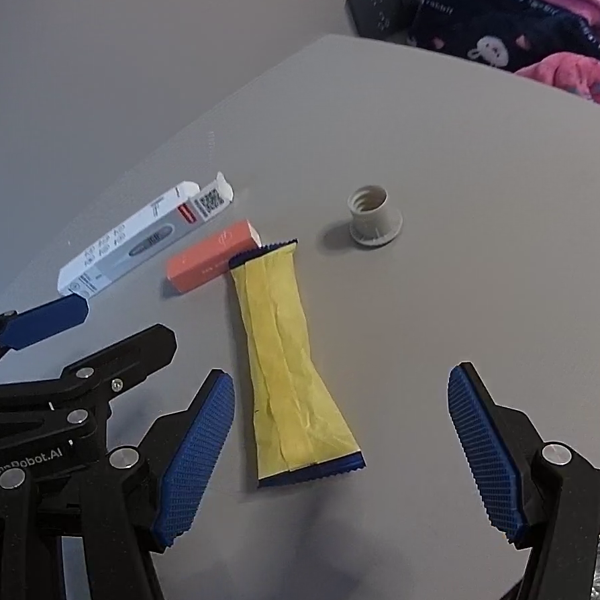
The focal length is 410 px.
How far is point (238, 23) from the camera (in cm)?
40.6
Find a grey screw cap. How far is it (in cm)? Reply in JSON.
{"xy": [373, 216], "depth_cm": 23.1}
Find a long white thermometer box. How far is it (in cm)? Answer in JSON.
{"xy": [139, 238], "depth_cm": 29.4}
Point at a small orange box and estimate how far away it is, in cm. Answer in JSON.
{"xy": [210, 256], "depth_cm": 25.9}
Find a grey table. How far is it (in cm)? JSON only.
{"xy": [542, 194], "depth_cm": 23.3}
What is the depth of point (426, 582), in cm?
13.4
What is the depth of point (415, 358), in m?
0.20
